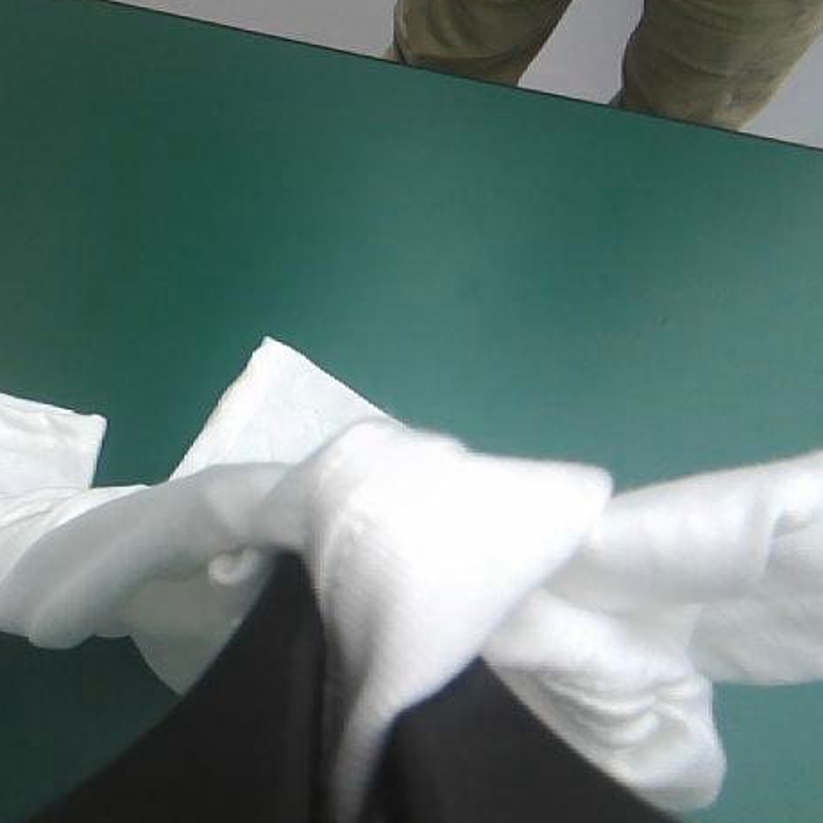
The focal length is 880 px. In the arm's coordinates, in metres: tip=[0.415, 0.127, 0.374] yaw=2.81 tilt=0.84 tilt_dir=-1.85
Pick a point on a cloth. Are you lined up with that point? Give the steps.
Cloth: pixel (408, 546)
Where the gripper would land if lowered straight down: (372, 760)
Gap right in the image ≈ 0.008 m
Gap up in the image ≈ 0.001 m
Image right, in the arm's axes = (cos(yaw), sin(yaw)) = (cos(2.81), sin(2.81)) = (-0.946, 0.326)
Image up, in the arm's axes = (-sin(yaw), cos(yaw)) = (-0.326, -0.946)
Move = gap right * image right + gap up * image up = 0.008 * (-0.946, 0.326) + 0.001 * (-0.326, -0.946) = (-0.008, 0.002) m
Goal = tip + move = (0.415, 0.127) + (-0.008, 0.002) = (0.407, 0.129) m
Length of the move = sqrt((-0.008)^2 + 0.002^2) = 0.008 m
Lined up (within 0.02 m)? 0.008 < 0.02, so yes
